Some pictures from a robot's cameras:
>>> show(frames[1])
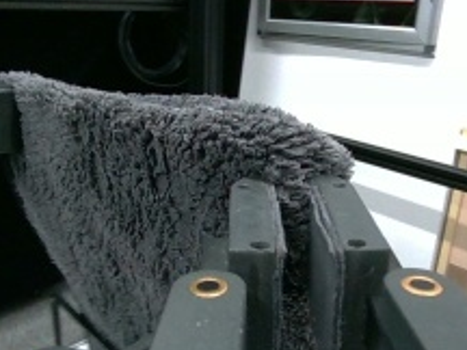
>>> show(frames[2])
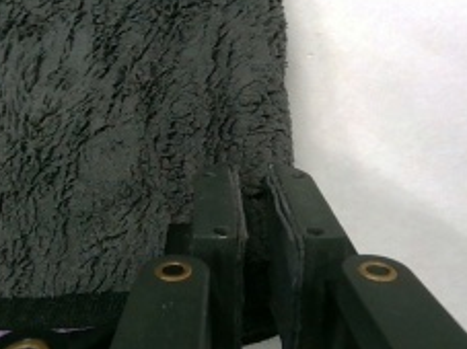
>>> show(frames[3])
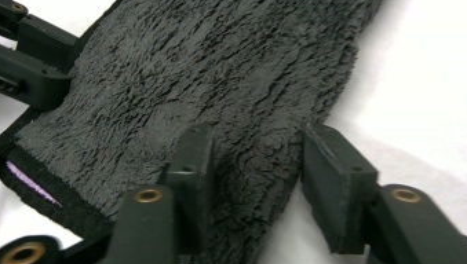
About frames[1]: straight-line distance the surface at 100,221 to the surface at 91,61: 4.4 feet
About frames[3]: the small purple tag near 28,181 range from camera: 0.5 feet
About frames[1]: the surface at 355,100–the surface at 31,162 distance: 4.5 feet
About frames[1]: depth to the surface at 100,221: 0.6 feet
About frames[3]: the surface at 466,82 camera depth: 0.4 feet
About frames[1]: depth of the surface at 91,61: 4.6 feet
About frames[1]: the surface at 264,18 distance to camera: 5.3 feet
